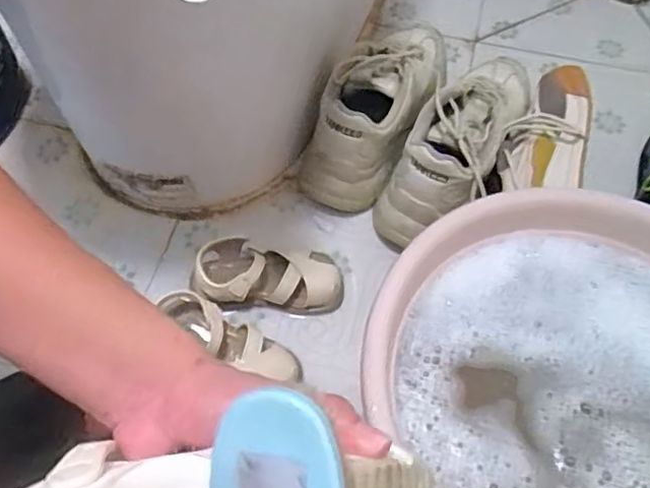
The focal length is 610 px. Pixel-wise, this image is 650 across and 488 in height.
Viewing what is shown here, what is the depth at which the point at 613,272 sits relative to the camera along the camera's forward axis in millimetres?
549

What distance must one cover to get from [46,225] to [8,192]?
25mm

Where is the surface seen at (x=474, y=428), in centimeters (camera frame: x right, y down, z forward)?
(11.9, 14.7, 48.2)

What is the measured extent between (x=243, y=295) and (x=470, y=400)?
244 mm

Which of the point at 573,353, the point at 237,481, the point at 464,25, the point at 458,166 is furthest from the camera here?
the point at 464,25

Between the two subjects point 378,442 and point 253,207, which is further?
point 253,207

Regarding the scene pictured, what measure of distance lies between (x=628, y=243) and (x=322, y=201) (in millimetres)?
319

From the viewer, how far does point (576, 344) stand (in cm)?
51.6

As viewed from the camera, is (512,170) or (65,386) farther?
(512,170)

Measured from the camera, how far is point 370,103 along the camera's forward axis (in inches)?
26.39

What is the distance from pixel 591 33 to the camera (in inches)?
34.42

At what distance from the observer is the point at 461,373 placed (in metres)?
0.51

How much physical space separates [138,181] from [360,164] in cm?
23.8

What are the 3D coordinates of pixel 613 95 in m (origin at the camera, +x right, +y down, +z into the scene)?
(0.390, -0.201, 0.811)

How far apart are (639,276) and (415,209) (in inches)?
8.60

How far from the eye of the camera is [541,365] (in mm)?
509

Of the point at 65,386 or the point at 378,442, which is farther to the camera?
the point at 65,386

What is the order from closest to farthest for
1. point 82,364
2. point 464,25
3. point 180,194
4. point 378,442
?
1. point 378,442
2. point 82,364
3. point 180,194
4. point 464,25

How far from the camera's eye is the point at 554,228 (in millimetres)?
564

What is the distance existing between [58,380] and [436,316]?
31.5 centimetres

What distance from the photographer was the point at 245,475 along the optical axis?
8.47 inches

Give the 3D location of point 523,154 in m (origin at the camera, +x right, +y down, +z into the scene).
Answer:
(0.219, -0.099, 0.664)

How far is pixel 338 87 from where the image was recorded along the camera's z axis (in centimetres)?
67.4
